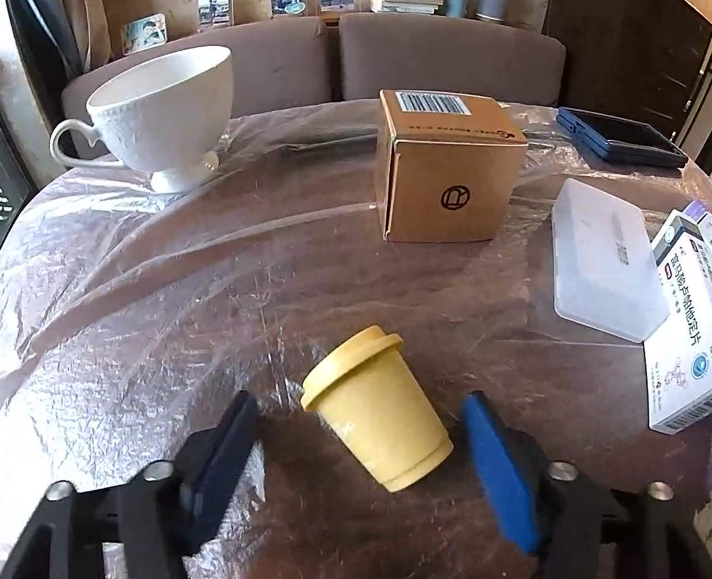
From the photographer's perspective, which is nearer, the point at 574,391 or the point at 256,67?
the point at 574,391

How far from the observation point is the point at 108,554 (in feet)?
0.260

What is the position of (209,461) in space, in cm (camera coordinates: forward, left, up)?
(7.5, 3.5, -4.0)

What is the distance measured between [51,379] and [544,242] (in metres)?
0.247

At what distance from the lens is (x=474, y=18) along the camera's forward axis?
1.178m

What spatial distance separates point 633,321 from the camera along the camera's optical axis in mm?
128

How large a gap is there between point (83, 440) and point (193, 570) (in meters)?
0.067

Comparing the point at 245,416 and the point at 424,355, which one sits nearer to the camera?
the point at 245,416

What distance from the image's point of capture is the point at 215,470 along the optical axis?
2.90 inches

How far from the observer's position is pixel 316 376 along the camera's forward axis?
9.7cm

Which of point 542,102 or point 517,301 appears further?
point 542,102

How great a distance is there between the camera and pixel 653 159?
9.34 inches

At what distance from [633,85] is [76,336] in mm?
1867

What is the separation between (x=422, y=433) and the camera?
3.65 inches

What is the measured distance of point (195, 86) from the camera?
14.0cm

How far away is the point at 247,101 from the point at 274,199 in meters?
1.095

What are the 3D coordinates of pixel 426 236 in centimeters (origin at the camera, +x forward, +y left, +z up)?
(16.3, -3.2, 2.4)
